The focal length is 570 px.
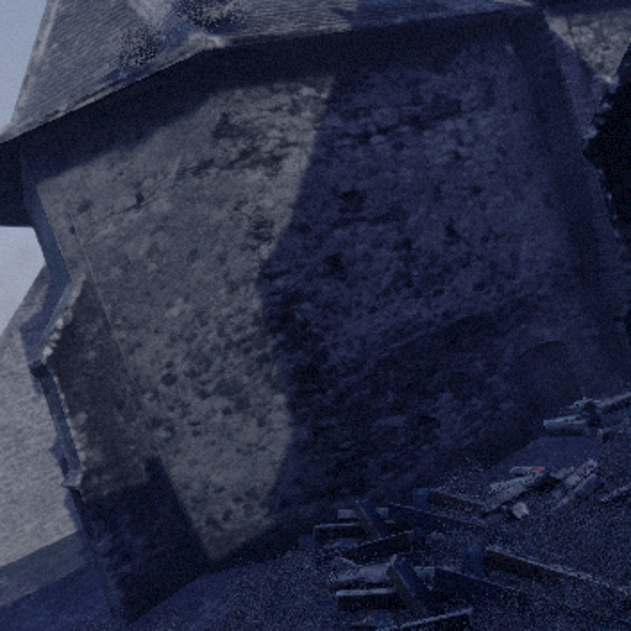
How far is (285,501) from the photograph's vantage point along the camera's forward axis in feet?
27.6

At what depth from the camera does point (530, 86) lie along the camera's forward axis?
431 inches

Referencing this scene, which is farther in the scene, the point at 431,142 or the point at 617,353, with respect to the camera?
the point at 617,353

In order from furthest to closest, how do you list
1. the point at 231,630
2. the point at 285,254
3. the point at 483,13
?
the point at 483,13, the point at 285,254, the point at 231,630

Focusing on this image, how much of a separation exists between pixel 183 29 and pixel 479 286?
599 centimetres

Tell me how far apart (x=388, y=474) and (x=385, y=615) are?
9.69ft

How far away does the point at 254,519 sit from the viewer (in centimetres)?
855

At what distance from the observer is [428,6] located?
9.63 metres

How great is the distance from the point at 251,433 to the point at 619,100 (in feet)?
19.8

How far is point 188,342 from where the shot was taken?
8505 millimetres

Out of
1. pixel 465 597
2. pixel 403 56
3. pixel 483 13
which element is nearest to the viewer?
pixel 465 597

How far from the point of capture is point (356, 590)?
19.2ft

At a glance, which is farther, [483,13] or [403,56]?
[483,13]

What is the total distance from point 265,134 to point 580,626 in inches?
271

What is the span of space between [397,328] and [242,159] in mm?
3373

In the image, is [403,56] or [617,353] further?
[617,353]

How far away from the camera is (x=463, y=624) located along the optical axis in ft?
15.9

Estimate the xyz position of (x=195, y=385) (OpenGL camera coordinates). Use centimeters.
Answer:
(-184, -108, -854)

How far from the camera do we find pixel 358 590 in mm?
5847

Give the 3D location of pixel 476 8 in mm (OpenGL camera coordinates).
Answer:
(2569, 4954, -9826)

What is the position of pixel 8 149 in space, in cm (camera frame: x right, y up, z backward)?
(-476, 254, -870)

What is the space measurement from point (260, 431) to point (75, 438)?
2.69 meters

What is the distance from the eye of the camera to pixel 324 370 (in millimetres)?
8177
